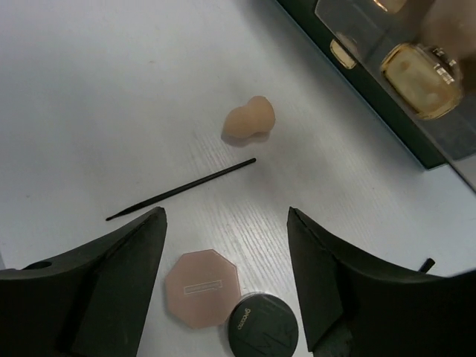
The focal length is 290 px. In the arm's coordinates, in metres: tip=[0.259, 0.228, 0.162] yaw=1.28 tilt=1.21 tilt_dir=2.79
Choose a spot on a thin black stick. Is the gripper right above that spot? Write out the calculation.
Thin black stick: pixel (178, 190)
Going straight down, the gripper lands at: (209, 245)
Error right in the image: about -0.034 m
Error up in the image: about 0.054 m
Image right, in the arm's axes = (cos(yaw), sin(yaw)) = (cos(1.28), sin(1.28)) = (0.287, 0.958)
Image up, in the arm's axes = (-sin(yaw), cos(yaw)) = (-0.958, 0.287)
Move = error right * image right + error up * image up = -0.034 * (0.287, 0.958) + 0.054 * (-0.958, 0.287) = (-0.061, -0.017) m
Goal = tip + move = (0.259, 0.228) + (-0.061, -0.017) = (0.198, 0.211) m
Length of the move = sqrt((-0.061)^2 + (-0.017)^2) = 0.063 m
Lined up (within 0.02 m)? 0.063 >= 0.02, so no
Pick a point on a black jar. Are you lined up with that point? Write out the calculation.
Black jar: pixel (259, 323)
Going straight down, the gripper lands at: (209, 245)
Error right in the image: about 0.044 m
Error up in the image: about -0.068 m
Image right, in the arm's axes = (cos(yaw), sin(yaw)) = (cos(1.28), sin(1.28)) = (0.287, 0.958)
Image up, in the arm's axes = (-sin(yaw), cos(yaw)) = (-0.958, 0.287)
Move = error right * image right + error up * image up = 0.044 * (0.287, 0.958) + (-0.068) * (-0.958, 0.287) = (0.078, 0.023) m
Goal = tip + move = (0.259, 0.228) + (0.078, 0.023) = (0.337, 0.251) m
Length of the move = sqrt(0.078^2 + 0.023^2) = 0.081 m
Lined up (within 0.02 m)? 0.081 >= 0.02, so no
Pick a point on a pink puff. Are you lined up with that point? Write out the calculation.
Pink puff: pixel (251, 119)
Going straight down, the gripper lands at: (209, 245)
Error right in the image: about 0.036 m
Error up in the image: about 0.125 m
Image right, in the arm's axes = (cos(yaw), sin(yaw)) = (cos(1.28), sin(1.28)) = (0.287, 0.958)
Image up, in the arm's axes = (-sin(yaw), cos(yaw)) = (-0.958, 0.287)
Move = error right * image right + error up * image up = 0.036 * (0.287, 0.958) + 0.125 * (-0.958, 0.287) = (-0.109, 0.070) m
Goal = tip + move = (0.259, 0.228) + (-0.109, 0.070) = (0.150, 0.298) m
Length of the move = sqrt((-0.109)^2 + 0.070^2) = 0.130 m
Lined up (within 0.02 m)? 0.130 >= 0.02, so no
